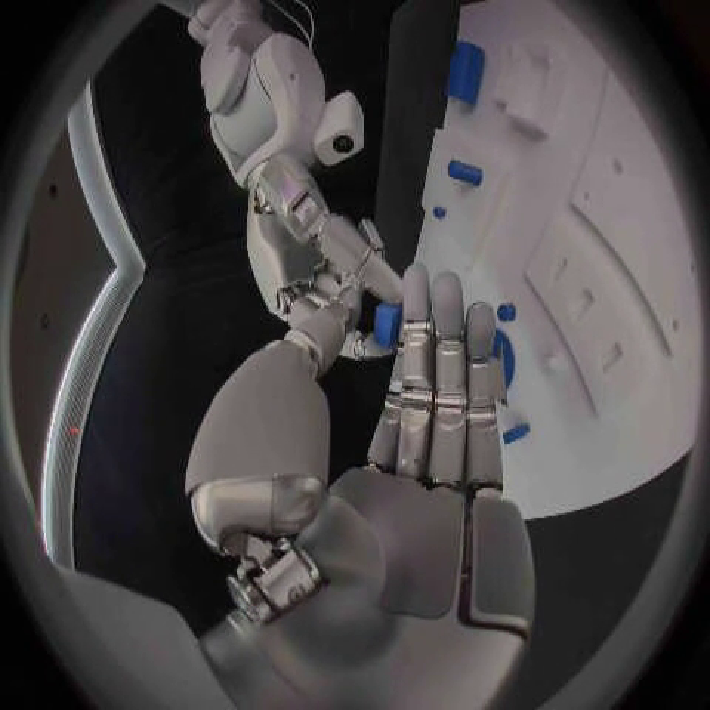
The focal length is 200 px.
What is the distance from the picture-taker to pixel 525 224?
127 mm

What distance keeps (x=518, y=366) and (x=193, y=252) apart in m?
1.89

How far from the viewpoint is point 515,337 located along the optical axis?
0.16 meters

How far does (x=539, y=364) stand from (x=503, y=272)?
0.262 ft

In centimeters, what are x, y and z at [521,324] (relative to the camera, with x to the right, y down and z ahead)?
(15.3, -2.3, 15.3)

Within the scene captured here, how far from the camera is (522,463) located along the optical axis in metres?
0.16

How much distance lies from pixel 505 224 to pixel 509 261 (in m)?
0.03

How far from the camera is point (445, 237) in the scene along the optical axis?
24.8 cm

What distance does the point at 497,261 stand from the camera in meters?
0.17

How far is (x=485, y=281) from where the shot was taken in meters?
0.20

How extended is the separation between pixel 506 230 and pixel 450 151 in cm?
11.8

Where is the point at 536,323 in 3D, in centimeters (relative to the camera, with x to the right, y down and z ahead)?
(15.5, -2.2, 13.5)

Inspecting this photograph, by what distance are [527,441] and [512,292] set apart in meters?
0.12

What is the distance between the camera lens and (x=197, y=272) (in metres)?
1.09

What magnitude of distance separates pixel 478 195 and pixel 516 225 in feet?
0.18

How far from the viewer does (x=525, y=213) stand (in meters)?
0.12

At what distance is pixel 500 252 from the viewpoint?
0.16 m

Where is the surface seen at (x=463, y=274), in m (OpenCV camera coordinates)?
(0.135, -0.082, 0.231)
